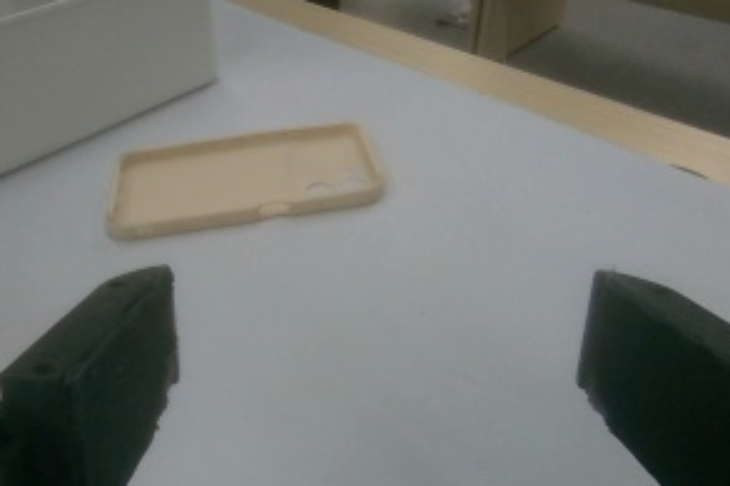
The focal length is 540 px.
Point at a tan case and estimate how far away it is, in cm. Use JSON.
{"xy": [287, 173], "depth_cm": 35.4}
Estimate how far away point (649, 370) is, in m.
0.080
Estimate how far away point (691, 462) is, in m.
0.073
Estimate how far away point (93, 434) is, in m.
0.067
